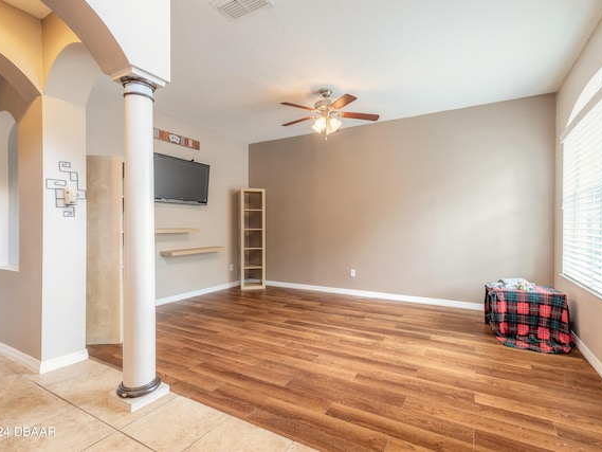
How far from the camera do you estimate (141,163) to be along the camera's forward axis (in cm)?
190

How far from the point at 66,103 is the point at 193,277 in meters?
3.06

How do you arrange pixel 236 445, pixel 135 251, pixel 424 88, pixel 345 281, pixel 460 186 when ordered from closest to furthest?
pixel 236 445, pixel 135 251, pixel 424 88, pixel 460 186, pixel 345 281

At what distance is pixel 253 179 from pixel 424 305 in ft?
12.6

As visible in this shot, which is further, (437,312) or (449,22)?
(437,312)

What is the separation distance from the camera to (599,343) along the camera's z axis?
7.42ft

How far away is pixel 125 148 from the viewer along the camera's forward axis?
191 cm

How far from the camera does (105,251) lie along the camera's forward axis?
2.98 metres

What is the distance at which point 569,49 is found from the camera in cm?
260

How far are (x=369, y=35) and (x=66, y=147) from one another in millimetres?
2670

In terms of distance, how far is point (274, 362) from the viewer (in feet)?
8.28

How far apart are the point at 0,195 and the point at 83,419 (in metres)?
2.45

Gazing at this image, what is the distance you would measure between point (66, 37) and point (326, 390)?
3119 millimetres

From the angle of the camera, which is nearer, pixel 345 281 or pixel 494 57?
pixel 494 57

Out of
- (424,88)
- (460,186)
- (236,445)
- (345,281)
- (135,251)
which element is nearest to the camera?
(236,445)

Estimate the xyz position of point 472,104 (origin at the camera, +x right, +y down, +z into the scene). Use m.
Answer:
(2.34, -1.65, 3.92)

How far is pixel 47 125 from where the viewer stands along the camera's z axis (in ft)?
7.64

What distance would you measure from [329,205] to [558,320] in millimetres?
3328

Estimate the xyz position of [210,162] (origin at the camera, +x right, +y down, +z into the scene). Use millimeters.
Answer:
(-1566, -1096, 5128)

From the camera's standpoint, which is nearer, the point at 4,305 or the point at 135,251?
the point at 135,251

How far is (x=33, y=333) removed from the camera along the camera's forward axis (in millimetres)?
2403

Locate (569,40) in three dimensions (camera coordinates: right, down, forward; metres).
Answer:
(2.34, -1.61, 2.48)

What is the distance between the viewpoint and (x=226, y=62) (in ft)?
9.65
